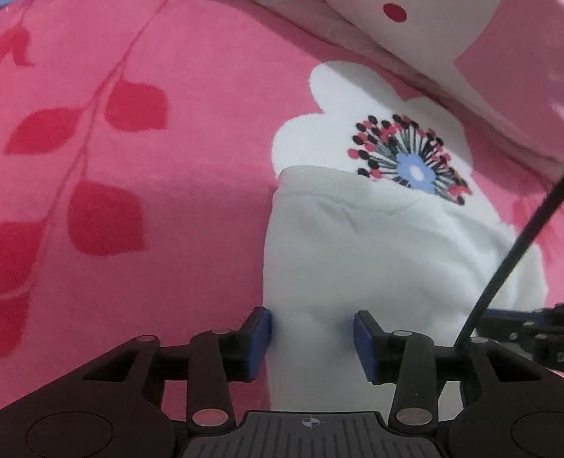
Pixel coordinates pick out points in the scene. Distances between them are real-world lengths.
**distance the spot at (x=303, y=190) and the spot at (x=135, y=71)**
Approximately 15.0 cm

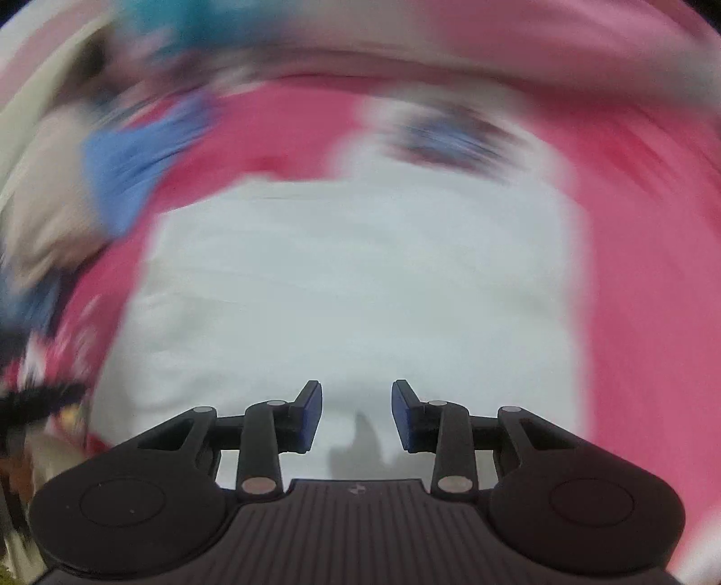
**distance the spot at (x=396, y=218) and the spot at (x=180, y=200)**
Approximately 34.6 cm

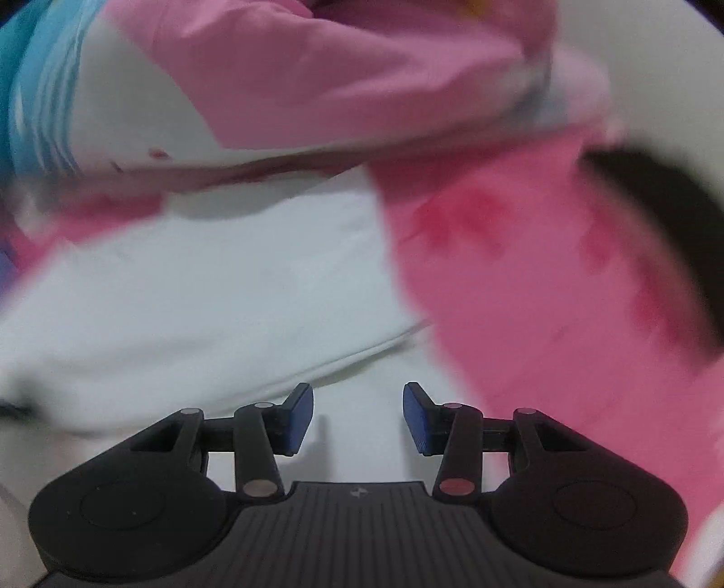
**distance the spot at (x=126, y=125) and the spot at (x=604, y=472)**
Approximately 39.4 cm

